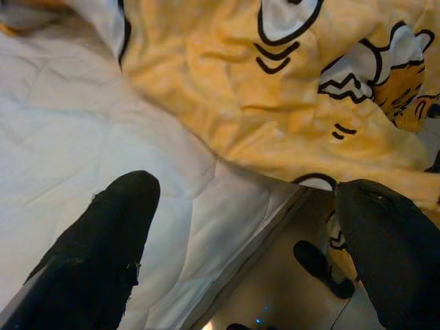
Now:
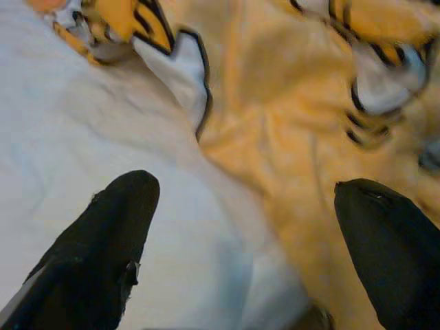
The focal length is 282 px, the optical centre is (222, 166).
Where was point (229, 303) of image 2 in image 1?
[175, 239]
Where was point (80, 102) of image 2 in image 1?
[0, 77]
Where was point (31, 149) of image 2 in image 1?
out of view
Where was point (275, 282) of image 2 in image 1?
[214, 216]
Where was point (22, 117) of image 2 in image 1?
out of view
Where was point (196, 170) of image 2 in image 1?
[129, 127]
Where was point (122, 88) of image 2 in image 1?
[45, 58]
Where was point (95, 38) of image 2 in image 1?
[3, 6]
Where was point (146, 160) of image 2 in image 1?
[79, 125]
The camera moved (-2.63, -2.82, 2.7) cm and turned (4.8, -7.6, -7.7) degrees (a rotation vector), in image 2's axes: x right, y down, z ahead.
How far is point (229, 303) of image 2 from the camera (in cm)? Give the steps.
In image 1: (175, 239)
Lens distortion: small
Corrected for the turn = (175, 239) rotated by (-4.8, 7.6, 7.7) degrees = (201, 259)
Shift in y = 259 - 303 = -44 px
Pixels from centre = 259 - 166 = 93 px
Depth = (focal length * move down - pixels from centre * move ahead) / shift = (282 * (-2.82) - 93 * 2.7) / (-44) = (-795.24 - 251.1) / (-44) = -1046.34 / (-44) = 23.8 cm
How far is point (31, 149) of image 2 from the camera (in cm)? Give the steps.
In image 1: out of view, so can't triangulate
Depth ~ 30.2 cm
